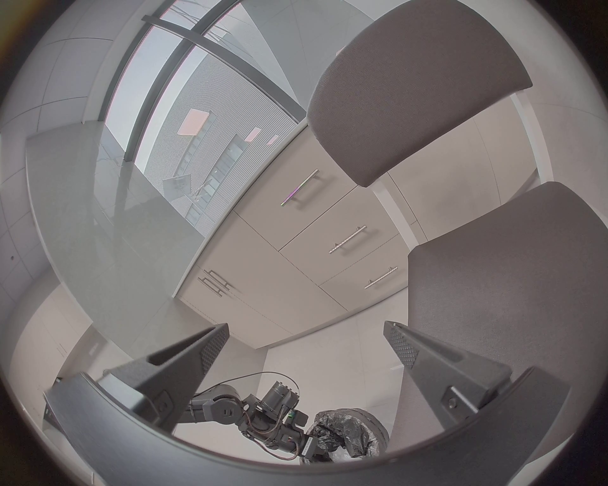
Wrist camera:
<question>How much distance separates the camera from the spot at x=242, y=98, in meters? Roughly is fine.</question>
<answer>0.71 meters</answer>
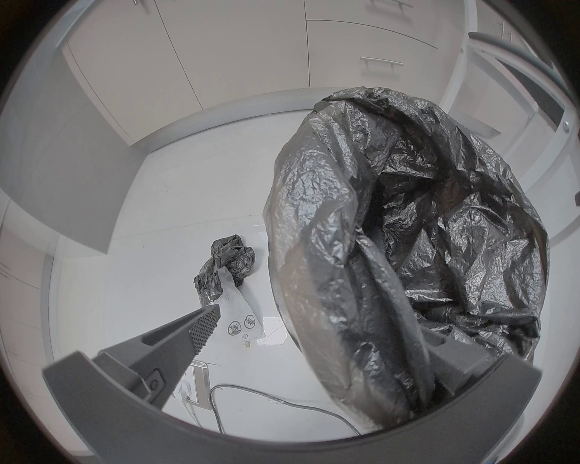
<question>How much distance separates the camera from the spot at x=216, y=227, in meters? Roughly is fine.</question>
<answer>0.35 meters</answer>
